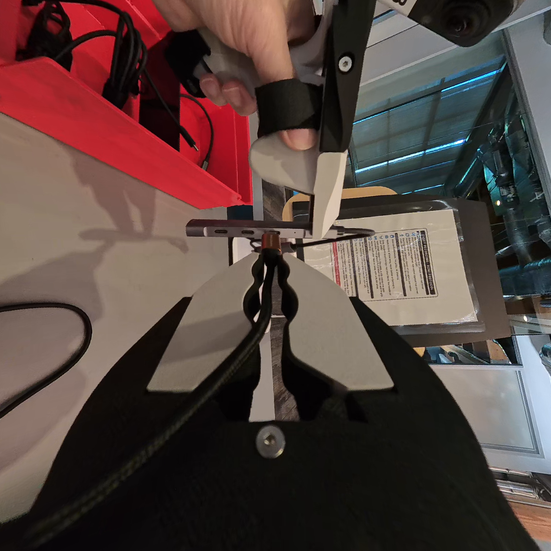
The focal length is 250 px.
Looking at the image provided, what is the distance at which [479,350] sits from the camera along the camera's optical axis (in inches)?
133.22

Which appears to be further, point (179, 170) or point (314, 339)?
point (179, 170)

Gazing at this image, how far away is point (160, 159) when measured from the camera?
0.276 m

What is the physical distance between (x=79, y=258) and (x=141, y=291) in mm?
81

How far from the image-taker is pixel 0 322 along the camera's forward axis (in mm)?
200

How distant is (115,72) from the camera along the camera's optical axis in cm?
23.4

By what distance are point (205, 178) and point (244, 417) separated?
1.293ft

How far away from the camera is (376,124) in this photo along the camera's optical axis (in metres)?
4.054

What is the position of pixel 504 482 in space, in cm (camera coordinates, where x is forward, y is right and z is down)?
(331.5, 300.8, 271.4)

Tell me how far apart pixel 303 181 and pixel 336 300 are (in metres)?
0.085

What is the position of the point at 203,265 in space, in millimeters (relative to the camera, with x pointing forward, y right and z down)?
(439, -128, -18)

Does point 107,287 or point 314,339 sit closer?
point 314,339

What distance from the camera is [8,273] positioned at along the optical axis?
208 mm

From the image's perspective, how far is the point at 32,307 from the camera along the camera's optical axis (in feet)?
0.709

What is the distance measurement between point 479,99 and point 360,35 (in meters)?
5.313

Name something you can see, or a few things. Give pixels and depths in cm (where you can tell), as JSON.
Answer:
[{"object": "braided usb-c cable", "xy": [260, 319]}, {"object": "copper-collared plug", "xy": [271, 244], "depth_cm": 14.3}]

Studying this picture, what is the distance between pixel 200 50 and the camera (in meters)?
0.145

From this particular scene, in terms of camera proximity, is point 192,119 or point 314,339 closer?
point 314,339
